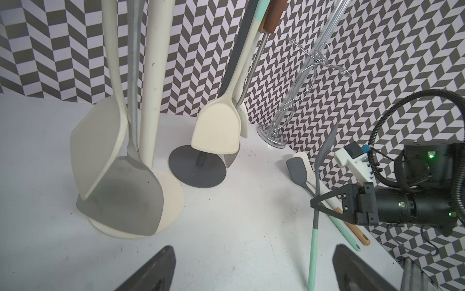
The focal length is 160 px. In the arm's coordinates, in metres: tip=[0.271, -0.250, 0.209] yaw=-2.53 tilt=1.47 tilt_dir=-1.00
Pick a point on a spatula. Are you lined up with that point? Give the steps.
Spatula: pixel (217, 130)
Where the gripper would land if it went straight down: below the image
Gap right in the image ≈ -0.035 m
Gap up in the image ≈ 0.230 m
Image right, in the arm's axes = (cos(yaw), sin(yaw)) = (cos(-2.53), sin(-2.53)) = (-0.819, -0.574)
Image up, in the arm's axes = (-sin(yaw), cos(yaw)) = (0.574, -0.819)
Move = gap right × image right + gap up × image up = -0.035 × (-0.819, -0.574) + 0.230 × (0.574, -0.819) = (0.161, -0.168) m
New position = tip + move = (0.271, -0.250) + (0.161, -0.168) = (0.432, -0.418) m
Length of the move = √(0.161² + (-0.168)²) = 0.233 m
Lined up (within 0.02 m)? 0.233 ≥ 0.02, so no
